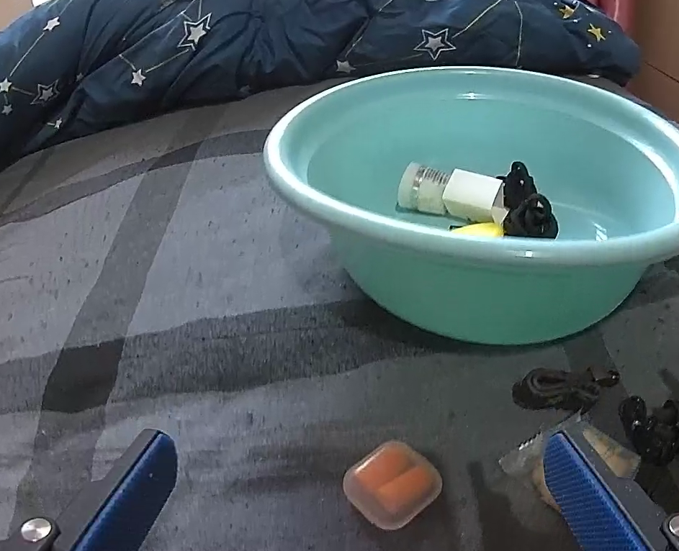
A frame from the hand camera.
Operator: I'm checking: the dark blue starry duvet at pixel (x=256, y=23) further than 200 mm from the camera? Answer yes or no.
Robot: yes
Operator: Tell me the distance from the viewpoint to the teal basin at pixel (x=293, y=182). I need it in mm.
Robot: approx. 200 mm
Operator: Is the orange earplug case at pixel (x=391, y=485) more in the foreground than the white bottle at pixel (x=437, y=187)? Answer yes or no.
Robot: yes
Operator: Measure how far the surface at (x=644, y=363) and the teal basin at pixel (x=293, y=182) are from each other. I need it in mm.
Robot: approx. 211 mm
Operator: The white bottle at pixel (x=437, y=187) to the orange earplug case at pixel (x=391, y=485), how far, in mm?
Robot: approx. 219 mm
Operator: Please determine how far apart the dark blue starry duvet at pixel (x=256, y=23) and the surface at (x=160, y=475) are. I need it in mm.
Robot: approx. 623 mm
